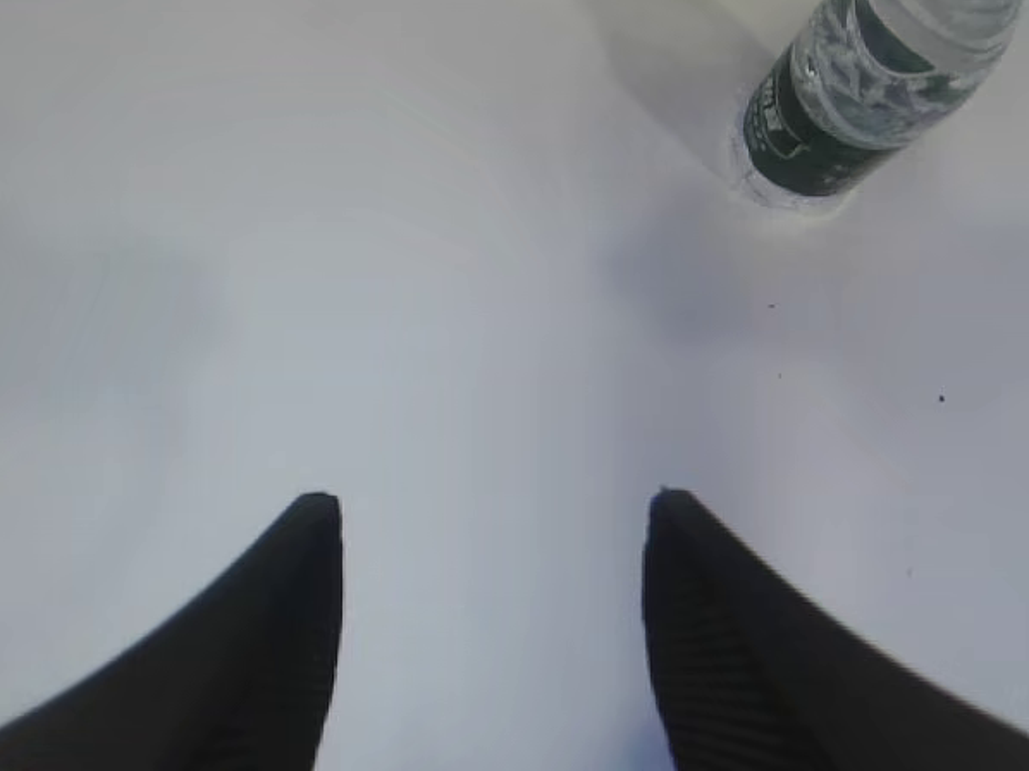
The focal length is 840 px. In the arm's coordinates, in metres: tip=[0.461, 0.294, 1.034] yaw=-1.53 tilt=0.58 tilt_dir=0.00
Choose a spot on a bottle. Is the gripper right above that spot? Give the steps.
Bottle: at (909, 35)
Where the gripper would land: (468, 526)
Offset right in the image ≈ 0.132 m
Offset up in the image ≈ 0.154 m
Image right, in the arm's axes = (cos(yaw), sin(yaw)) = (cos(-1.53), sin(-1.53)) = (0.041, -0.999)
Image up, in the arm's axes = (-sin(yaw), cos(yaw)) = (0.999, 0.041)
Move = offset right × image right + offset up × image up = 0.132 × (0.041, -0.999) + 0.154 × (0.999, 0.041) = (0.159, -0.126) m
Target = tip + move = (0.461, 0.294) + (0.159, -0.126) = (0.620, 0.168) m
Length of the move = √(0.159² + (-0.126)²) = 0.203 m
Lined up (within 0.02 m)? 0.203 ≥ 0.02, so no
